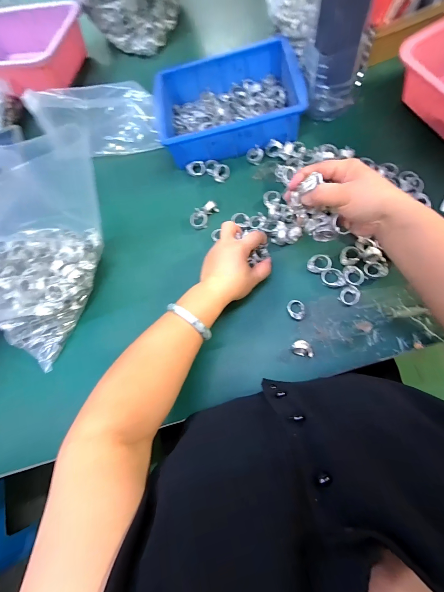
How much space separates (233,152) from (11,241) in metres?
0.39

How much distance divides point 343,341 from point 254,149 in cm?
35.3

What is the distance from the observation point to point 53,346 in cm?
43.1

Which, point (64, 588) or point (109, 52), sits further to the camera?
point (109, 52)

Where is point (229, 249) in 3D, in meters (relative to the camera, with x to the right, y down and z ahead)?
(0.011, -0.063, 0.366)

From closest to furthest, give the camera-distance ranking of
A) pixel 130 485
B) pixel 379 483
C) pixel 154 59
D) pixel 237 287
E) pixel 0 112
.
pixel 379 483 → pixel 130 485 → pixel 237 287 → pixel 0 112 → pixel 154 59

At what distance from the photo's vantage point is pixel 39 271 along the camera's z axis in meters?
0.41

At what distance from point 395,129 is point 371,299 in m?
0.34

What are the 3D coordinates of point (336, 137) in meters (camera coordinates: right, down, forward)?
(0.240, -0.332, 0.574)

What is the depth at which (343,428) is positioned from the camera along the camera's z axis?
20.9cm

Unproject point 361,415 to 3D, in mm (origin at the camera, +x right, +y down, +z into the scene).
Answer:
(112, 96, 220)

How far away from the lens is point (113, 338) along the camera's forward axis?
471mm

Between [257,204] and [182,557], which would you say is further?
[257,204]

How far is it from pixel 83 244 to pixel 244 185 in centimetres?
28.5

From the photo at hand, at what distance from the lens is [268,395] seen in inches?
10.90

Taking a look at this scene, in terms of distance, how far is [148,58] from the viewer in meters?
0.64

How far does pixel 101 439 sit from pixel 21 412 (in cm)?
29.0

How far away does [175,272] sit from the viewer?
0.48 m

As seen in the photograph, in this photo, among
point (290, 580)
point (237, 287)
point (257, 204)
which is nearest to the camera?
point (290, 580)

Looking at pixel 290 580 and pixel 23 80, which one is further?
pixel 23 80

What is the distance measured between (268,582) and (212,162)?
52.8 cm

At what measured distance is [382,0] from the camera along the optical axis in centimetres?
42.6

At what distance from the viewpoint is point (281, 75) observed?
497 mm
